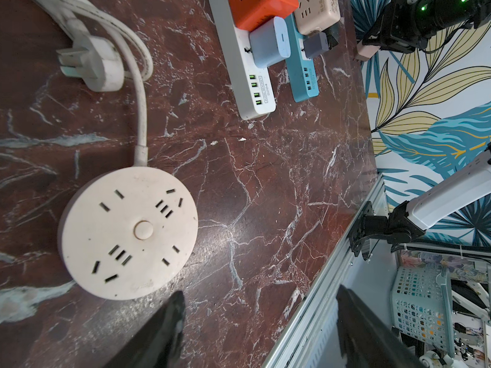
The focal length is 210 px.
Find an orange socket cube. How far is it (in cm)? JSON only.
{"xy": [255, 6], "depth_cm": 23.7}
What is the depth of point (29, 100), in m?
0.151
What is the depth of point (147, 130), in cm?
20.9
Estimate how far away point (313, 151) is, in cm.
45.5
